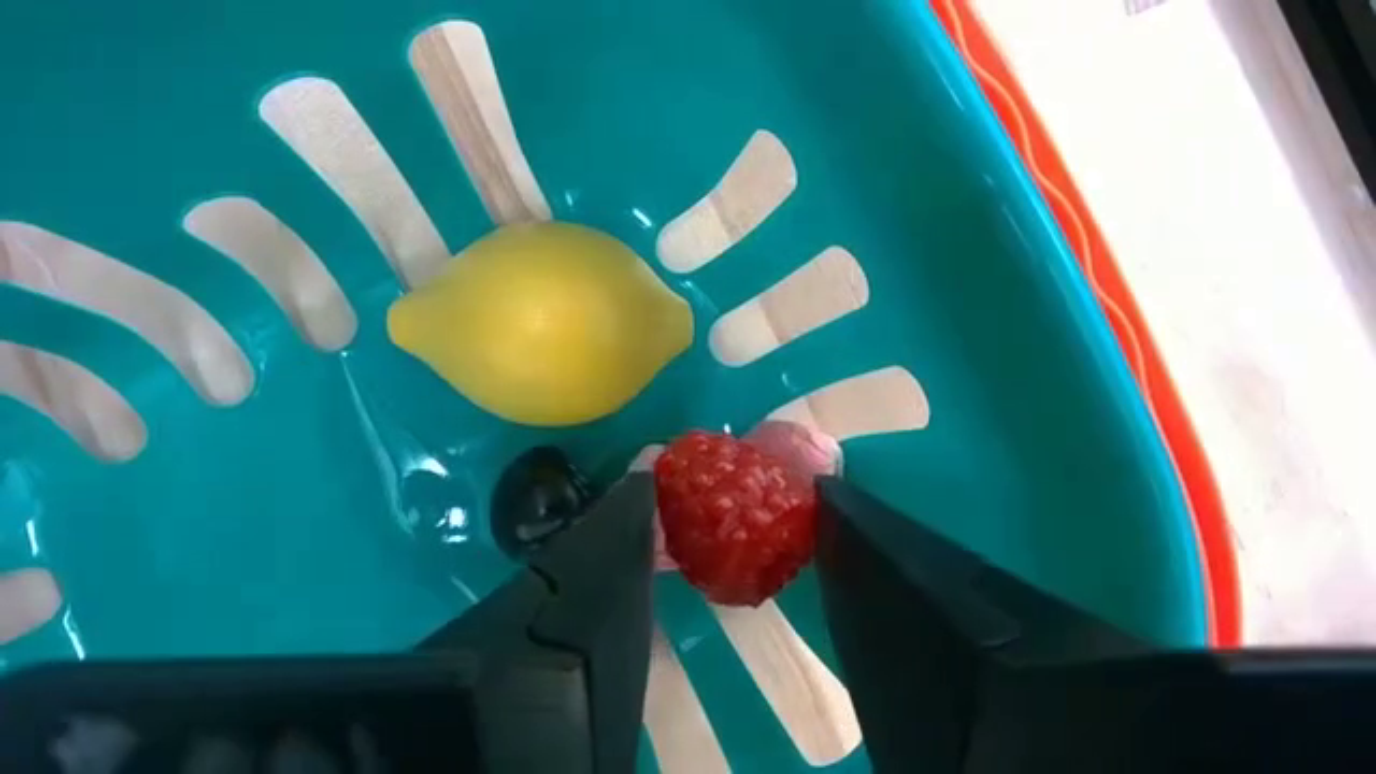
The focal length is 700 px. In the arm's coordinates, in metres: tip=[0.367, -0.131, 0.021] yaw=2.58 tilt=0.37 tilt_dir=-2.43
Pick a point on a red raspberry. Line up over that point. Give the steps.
Red raspberry: pixel (736, 529)
Spot straight below the gripper: (754, 506)
Error right in the picture ≈ -0.005 m
Error up in the picture ≈ -0.002 m
Picture right, in the arm's axes = (cos(yaw), sin(yaw)) = (cos(2.58), sin(2.58)) = (-0.846, 0.533)
Picture up, in the arm's axes = (-sin(yaw), cos(yaw)) = (-0.533, -0.846)
Move = error right · picture right + error up · picture up = -0.005 · (-0.846, 0.533) + (-0.002) · (-0.533, -0.846) = (0.005, -0.001) m
Goal = tip + move = (0.367, -0.131) + (0.005, -0.001) = (0.372, -0.132) m
Length of the move = √(0.005² + (-0.001)²) = 0.005 m
Lined up already (within 0.02 m)? 0.005 < 0.02, so yes
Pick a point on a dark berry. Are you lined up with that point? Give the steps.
Dark berry: pixel (540, 495)
Spot straight below the gripper: (754, 506)
Error right in the picture ≈ -0.038 m
Error up in the picture ≈ -0.007 m
Picture right, in the arm's axes = (cos(yaw), sin(yaw)) = (cos(2.58), sin(2.58)) = (-0.846, 0.533)
Picture up, in the arm's axes = (-sin(yaw), cos(yaw)) = (-0.533, -0.846)
Move = error right · picture right + error up · picture up = -0.038 · (-0.846, 0.533) + (-0.007) · (-0.533, -0.846) = (0.036, -0.014) m
Goal = tip + move = (0.367, -0.131) + (0.036, -0.014) = (0.403, -0.145) m
Length of the move = √(0.036² + (-0.014)²) = 0.039 m
Lined up (within 0.02 m)? 0.039 ≥ 0.02, so no
